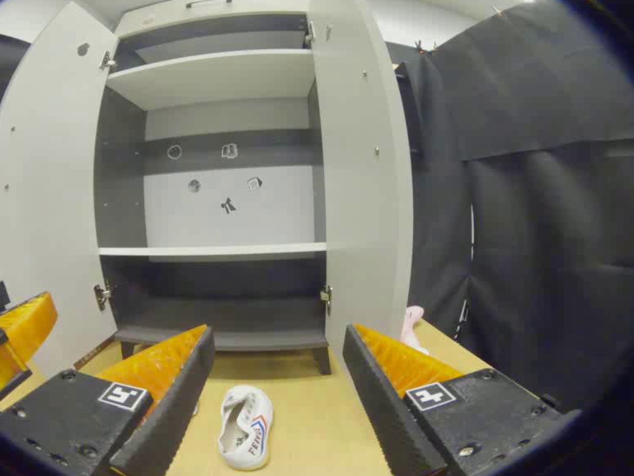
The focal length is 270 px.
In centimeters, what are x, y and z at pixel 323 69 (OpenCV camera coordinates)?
(2.5, -33.4, 38.0)

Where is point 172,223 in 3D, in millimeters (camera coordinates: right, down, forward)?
(-418, -47, 687)

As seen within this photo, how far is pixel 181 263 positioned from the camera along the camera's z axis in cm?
67.1

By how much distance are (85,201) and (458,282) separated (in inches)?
54.63

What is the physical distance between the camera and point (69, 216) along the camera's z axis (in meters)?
0.313

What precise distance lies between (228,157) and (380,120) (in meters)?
0.579

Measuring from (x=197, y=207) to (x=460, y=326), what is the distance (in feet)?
4.372

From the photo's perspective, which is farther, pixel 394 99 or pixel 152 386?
pixel 394 99

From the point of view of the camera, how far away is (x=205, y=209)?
70.1cm

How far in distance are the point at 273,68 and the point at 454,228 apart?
0.995m

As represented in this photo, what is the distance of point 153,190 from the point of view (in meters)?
0.660

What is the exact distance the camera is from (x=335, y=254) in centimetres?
40.9

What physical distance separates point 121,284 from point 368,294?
54.8cm

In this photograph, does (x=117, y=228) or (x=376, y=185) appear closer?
(x=376, y=185)

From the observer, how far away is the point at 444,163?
3.369 ft

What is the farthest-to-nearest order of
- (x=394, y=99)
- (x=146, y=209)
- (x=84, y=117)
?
1. (x=146, y=209)
2. (x=84, y=117)
3. (x=394, y=99)

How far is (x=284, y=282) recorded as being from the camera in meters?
0.721

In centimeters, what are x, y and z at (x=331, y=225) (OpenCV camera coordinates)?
(2.5, -2.2, 42.8)

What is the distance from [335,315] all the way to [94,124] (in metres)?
0.646

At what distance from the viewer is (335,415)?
37.5 cm

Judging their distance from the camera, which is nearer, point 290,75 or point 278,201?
point 290,75

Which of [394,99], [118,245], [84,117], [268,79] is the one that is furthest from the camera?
[268,79]

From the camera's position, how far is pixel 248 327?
507 mm
